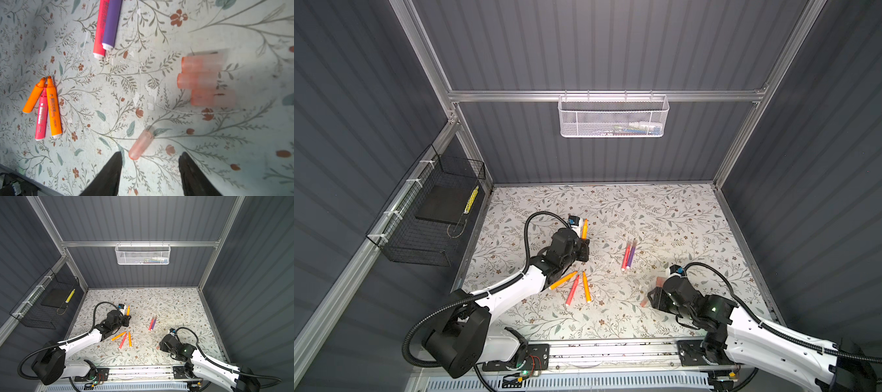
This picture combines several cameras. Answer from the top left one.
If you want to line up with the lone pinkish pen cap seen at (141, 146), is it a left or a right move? left
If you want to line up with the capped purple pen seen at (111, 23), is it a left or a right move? left
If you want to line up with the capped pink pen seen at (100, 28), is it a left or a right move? left
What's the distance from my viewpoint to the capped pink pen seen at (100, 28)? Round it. around 16 cm
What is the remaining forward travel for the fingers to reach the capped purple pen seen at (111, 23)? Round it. around 12 cm
